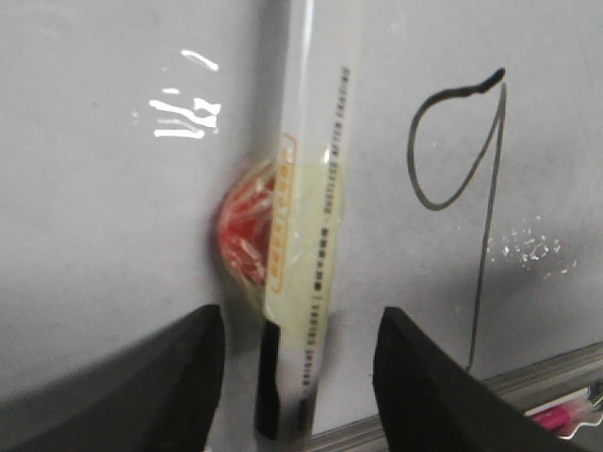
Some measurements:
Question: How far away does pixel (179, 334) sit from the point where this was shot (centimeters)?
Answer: 9.4 centimeters

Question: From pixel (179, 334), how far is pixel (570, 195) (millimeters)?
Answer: 166 millimeters

